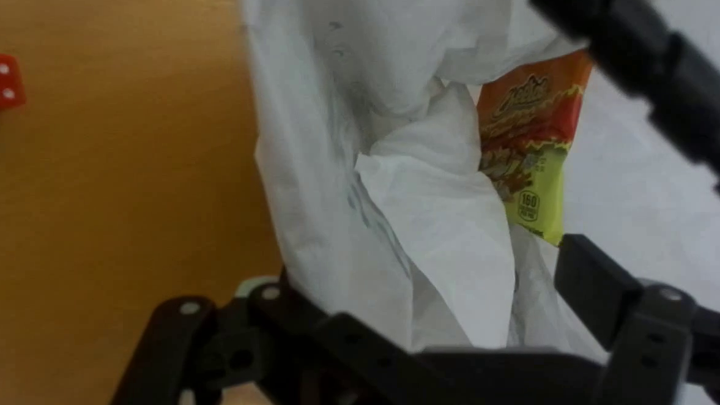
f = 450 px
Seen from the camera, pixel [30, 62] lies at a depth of 14.4 centimetres.
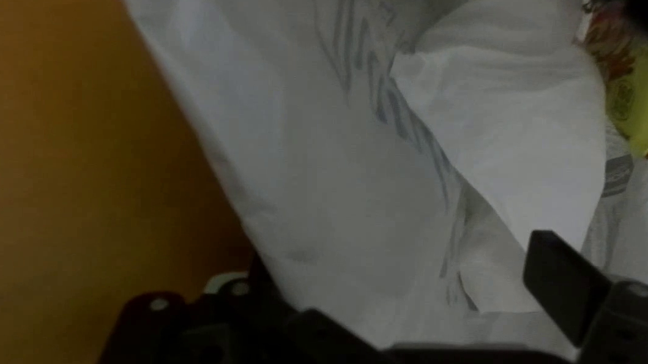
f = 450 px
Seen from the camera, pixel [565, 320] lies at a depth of 13.3 centimetres.
